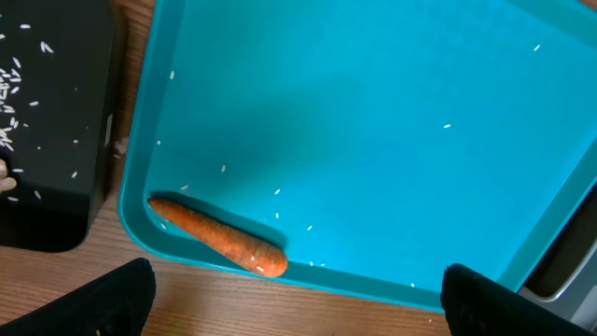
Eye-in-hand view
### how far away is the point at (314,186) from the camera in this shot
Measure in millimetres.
The point at (314,186) sits about 268 mm away.

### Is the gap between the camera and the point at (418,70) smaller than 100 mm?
no

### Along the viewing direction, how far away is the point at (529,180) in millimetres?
Maybe 300 mm.

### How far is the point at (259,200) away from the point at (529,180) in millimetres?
Approximately 267 mm.

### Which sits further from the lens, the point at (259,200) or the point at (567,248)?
I'd go with the point at (567,248).

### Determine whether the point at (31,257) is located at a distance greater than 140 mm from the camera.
yes

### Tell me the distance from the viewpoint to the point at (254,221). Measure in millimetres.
It's roughly 273 mm from the lens.

